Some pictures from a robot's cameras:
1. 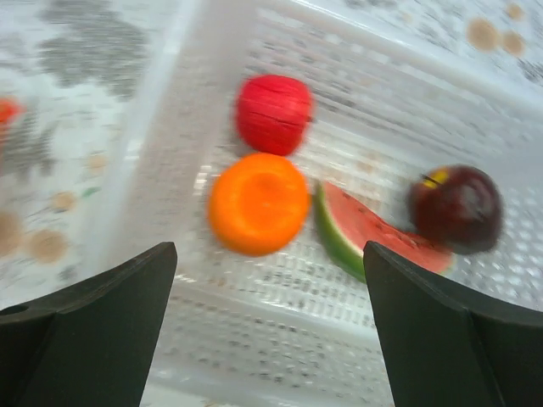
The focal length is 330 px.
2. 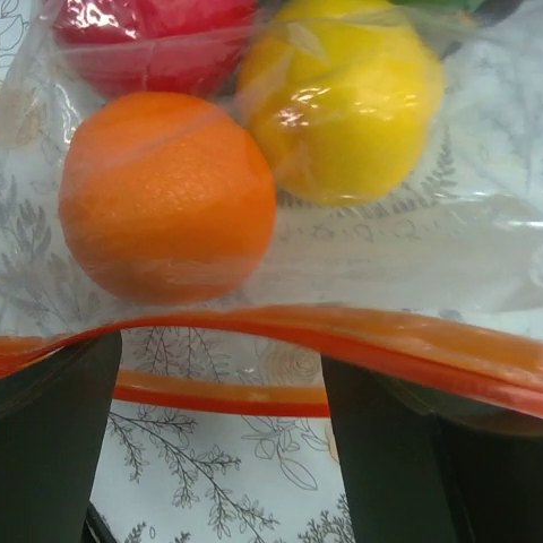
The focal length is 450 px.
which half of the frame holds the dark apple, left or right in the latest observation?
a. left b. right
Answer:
a
